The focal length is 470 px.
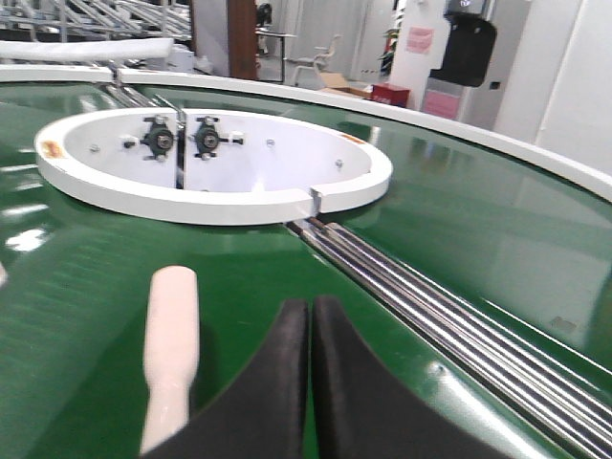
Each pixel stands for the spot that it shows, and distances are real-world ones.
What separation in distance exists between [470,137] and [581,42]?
221.6 centimetres

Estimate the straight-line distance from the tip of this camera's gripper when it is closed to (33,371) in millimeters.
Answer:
343

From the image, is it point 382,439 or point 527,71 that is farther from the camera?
point 527,71

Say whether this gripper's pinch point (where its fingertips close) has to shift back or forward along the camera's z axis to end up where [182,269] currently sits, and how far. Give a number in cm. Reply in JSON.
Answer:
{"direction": "forward", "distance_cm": 31.1}

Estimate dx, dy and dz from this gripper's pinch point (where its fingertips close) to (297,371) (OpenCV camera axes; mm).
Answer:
(-2, -1, -32)

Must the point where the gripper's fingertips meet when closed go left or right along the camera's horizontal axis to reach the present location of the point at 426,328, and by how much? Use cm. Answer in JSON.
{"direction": "right", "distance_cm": 12.4}

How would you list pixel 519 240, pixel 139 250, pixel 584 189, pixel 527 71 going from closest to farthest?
pixel 139 250, pixel 519 240, pixel 584 189, pixel 527 71

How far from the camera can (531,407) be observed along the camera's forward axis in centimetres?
41.3

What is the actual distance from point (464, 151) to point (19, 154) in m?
1.032

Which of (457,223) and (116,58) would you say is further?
(116,58)

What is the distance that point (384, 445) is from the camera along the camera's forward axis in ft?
0.202

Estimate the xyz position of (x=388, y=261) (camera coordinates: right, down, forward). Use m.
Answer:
(0.107, 0.063, 0.630)

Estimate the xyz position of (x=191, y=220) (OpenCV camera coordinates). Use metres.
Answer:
(-0.155, 0.008, 0.629)

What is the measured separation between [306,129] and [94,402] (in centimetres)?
86.3

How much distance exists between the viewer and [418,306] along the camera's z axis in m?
0.536

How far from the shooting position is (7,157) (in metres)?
0.774

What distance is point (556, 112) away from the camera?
10.519 feet

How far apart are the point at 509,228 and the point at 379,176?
0.235 meters

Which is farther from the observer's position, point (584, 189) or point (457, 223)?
point (584, 189)

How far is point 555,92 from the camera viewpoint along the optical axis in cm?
318.8

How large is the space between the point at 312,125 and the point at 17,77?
2.664 ft

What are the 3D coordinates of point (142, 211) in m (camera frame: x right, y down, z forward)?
(-0.221, -0.003, 0.629)

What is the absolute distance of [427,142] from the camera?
133.5 cm

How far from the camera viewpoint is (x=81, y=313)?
44.4cm

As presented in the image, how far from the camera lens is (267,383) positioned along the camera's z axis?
80 millimetres

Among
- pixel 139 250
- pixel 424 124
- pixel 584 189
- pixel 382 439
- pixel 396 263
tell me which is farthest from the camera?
pixel 424 124

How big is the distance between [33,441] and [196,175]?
0.870m
